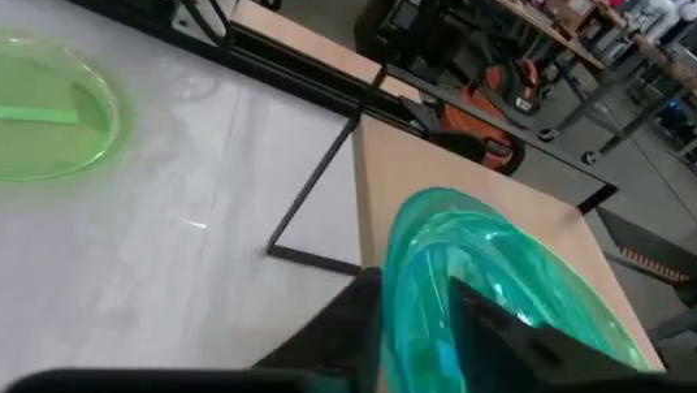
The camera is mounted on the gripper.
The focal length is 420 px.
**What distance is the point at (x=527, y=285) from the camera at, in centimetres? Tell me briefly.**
The point at (x=527, y=285) lies at roughly 18.8cm from the camera.

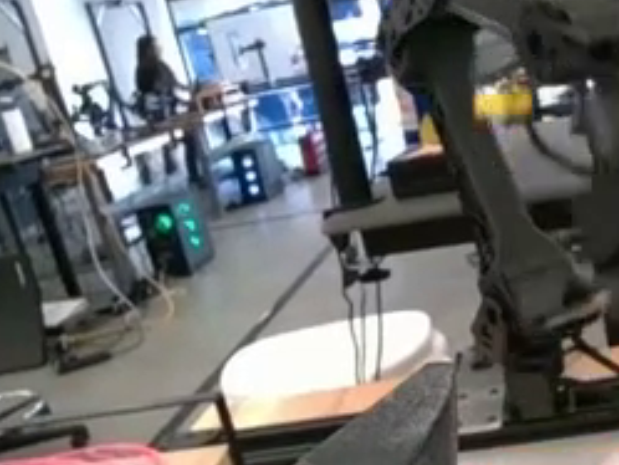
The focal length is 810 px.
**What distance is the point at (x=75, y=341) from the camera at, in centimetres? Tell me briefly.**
The point at (x=75, y=341) lies at roughly 409.6cm from the camera.

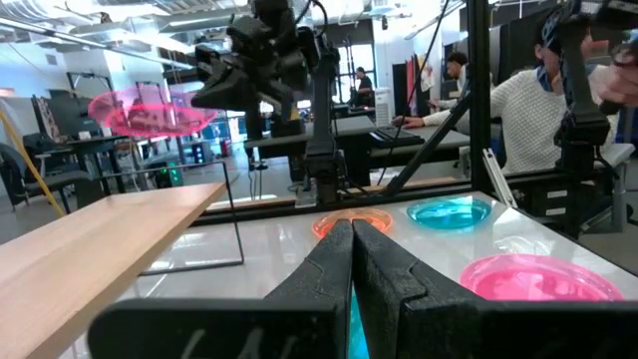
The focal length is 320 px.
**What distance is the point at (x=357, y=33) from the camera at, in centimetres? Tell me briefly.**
The point at (x=357, y=33) lies at roughly 489.4cm from the camera.

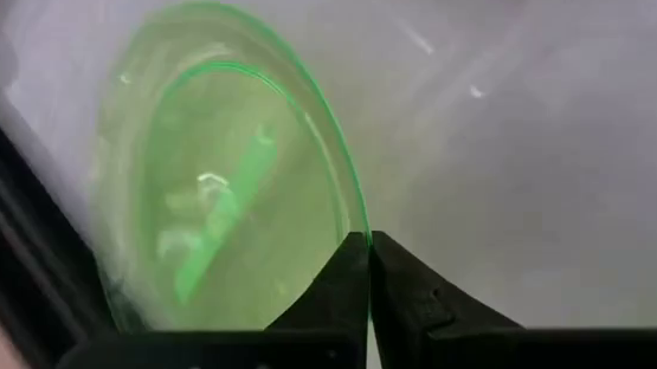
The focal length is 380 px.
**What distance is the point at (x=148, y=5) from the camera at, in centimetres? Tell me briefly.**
The point at (x=148, y=5) lies at roughly 19.6cm from the camera.

